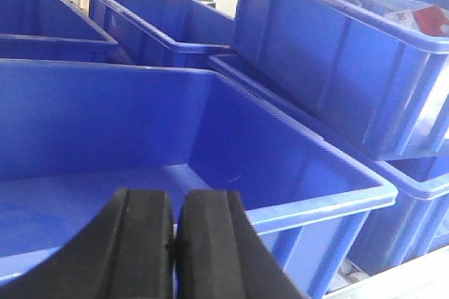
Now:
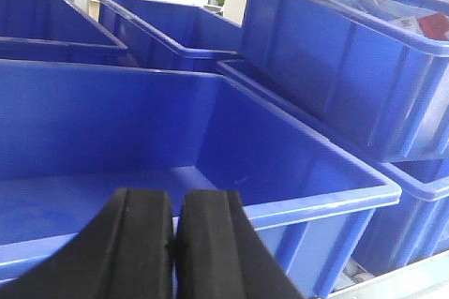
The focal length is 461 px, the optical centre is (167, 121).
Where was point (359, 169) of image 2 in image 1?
[354, 169]
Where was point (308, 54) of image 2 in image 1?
[302, 50]
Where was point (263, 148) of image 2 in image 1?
[257, 146]
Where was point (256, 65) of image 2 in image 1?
[249, 59]
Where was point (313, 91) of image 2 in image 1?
[307, 87]
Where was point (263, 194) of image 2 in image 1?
[257, 193]
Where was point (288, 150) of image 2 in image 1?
[281, 149]
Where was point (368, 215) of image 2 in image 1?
[363, 217]
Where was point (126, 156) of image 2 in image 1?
[116, 156]
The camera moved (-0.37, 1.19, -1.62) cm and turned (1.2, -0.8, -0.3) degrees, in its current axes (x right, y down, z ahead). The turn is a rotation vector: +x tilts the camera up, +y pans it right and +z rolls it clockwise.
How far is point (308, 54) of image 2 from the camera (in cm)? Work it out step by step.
In image 1: (302, 50)
Lens distortion: small
Without the rotation = (302, 50) rotated by (-1.2, 0.8, 0.3) degrees = (309, 60)
Parallax in y = 60 − 54 = 6 px, too small to triangulate
Depth ≈ 75.2 cm
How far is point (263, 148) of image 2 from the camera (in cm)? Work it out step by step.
In image 1: (257, 146)
Lens distortion: small
Without the rotation = (257, 146) rotated by (-1.2, 0.8, 0.3) degrees = (264, 156)
Parallax in y = 156 − 148 = 8 px, too small to triangulate
Depth ≈ 66.8 cm
